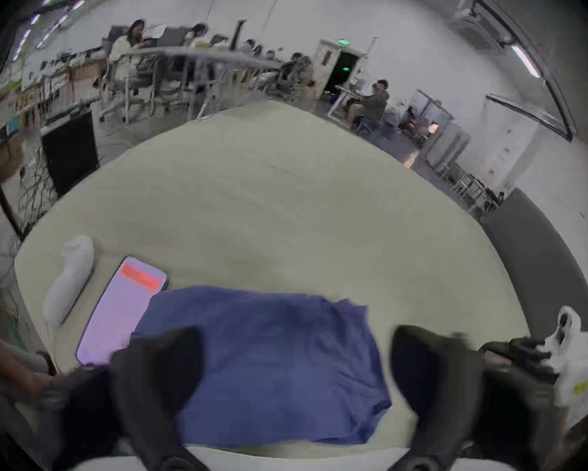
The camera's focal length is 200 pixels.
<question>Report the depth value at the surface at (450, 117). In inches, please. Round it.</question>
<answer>185 inches.</answer>
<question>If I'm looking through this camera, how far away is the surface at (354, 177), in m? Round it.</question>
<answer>0.65 metres.</answer>
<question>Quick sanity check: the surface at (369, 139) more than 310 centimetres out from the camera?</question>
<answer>Yes.</answer>
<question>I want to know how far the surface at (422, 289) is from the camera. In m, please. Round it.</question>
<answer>0.39 metres.</answer>
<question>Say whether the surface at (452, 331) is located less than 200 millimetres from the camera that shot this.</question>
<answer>No.</answer>
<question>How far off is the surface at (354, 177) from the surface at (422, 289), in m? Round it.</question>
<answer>0.43 metres.</answer>
